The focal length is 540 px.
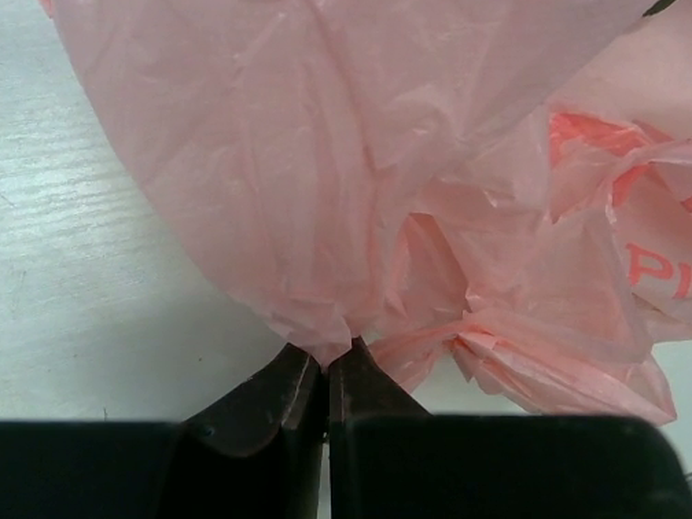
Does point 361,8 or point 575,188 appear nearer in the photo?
point 361,8

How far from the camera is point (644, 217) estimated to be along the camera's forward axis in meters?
0.176

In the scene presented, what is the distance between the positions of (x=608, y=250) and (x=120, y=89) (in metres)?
0.149

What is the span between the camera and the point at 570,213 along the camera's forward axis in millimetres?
173

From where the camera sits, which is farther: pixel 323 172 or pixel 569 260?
pixel 569 260

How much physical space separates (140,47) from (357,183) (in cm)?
6.6

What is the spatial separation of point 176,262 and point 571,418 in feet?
0.429

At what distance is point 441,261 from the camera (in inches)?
6.54

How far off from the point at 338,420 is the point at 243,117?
0.295 feet

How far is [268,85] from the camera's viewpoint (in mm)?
143

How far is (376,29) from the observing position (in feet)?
0.495

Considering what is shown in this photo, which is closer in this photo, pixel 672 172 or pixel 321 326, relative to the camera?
pixel 321 326

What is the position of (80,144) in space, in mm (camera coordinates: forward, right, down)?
(141, -70, -30)

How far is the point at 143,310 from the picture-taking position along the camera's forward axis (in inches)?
5.74

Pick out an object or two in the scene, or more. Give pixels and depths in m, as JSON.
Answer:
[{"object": "pink plastic bag", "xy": [330, 139], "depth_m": 0.143}]

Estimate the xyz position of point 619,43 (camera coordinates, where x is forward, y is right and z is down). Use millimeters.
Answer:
(204, 105, -83)

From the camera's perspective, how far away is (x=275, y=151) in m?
0.139

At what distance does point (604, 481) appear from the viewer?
0.031 m
